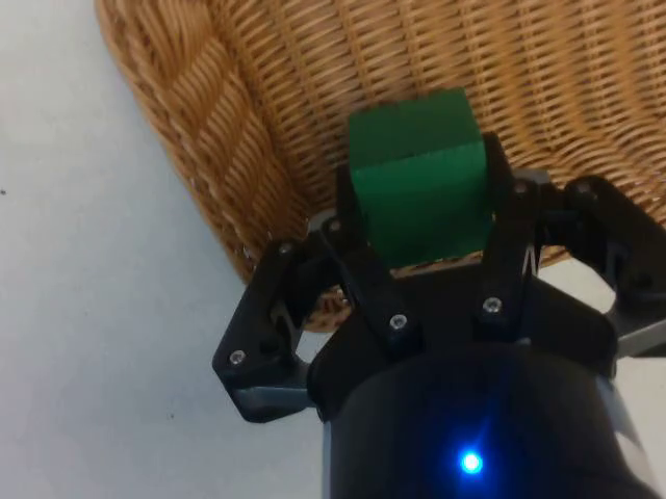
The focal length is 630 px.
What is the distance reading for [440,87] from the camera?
295 millimetres

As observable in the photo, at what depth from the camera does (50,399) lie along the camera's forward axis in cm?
42.4

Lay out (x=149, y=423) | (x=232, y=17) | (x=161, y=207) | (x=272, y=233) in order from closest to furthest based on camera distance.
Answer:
(x=232, y=17) < (x=272, y=233) < (x=161, y=207) < (x=149, y=423)

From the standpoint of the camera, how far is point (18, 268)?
0.364 metres

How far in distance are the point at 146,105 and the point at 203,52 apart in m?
0.042

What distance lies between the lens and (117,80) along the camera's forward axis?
0.304 m

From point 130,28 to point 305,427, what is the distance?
0.986ft

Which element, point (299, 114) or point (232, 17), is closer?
point (232, 17)

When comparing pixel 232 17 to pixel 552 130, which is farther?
pixel 552 130

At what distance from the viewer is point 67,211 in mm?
344

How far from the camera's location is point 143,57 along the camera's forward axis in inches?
9.23

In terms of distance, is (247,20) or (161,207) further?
(161,207)

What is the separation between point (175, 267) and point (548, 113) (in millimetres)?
217

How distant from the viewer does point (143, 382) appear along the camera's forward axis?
1.369ft

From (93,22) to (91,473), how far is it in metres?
0.327

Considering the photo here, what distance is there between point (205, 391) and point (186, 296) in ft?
0.262

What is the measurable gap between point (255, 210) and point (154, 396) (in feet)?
0.640

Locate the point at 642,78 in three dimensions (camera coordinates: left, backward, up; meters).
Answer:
(-0.143, -0.298, 0.085)

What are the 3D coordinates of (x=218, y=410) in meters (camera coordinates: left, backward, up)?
(0.080, -0.434, -0.102)

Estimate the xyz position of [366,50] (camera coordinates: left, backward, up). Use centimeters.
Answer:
(-1.4, -28.6, 9.5)

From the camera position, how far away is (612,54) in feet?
0.955

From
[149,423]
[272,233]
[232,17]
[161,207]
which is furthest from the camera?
[149,423]

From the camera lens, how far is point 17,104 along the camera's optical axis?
1.018ft
